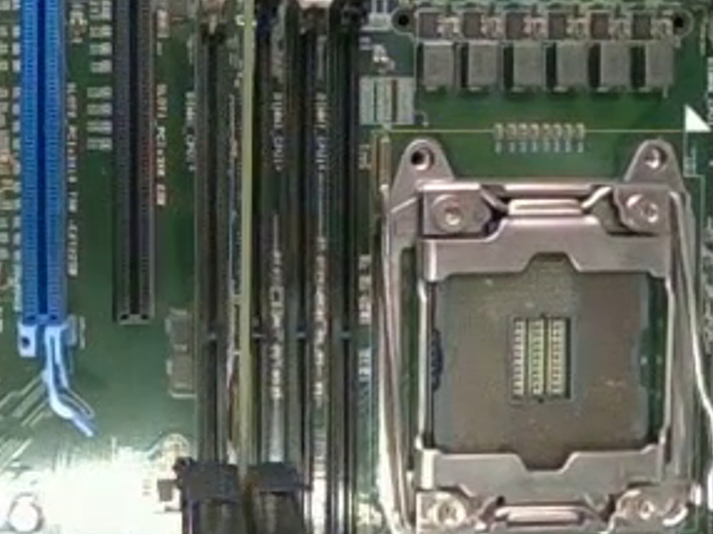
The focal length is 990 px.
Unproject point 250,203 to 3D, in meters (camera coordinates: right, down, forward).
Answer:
(-0.024, -0.014, 0.223)

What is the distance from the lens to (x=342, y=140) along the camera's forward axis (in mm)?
229

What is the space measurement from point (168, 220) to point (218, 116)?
27mm

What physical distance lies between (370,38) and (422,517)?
113 millimetres

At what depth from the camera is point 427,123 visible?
23.4 centimetres

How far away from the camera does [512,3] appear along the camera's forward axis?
0.769 ft

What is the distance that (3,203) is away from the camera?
0.22 meters

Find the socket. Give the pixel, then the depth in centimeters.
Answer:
[539,350], 24.2 centimeters

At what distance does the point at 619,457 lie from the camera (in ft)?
0.81

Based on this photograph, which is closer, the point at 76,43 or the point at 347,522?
the point at 76,43

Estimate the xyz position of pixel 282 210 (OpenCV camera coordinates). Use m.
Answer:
(-0.017, -0.013, 0.228)

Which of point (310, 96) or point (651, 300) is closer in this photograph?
point (310, 96)

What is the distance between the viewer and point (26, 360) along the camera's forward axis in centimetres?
22.2

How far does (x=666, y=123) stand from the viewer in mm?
245

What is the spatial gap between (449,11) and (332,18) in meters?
0.03

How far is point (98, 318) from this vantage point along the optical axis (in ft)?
0.73

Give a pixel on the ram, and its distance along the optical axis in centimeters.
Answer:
[248, 238], 22.2 centimeters

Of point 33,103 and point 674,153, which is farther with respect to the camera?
point 674,153
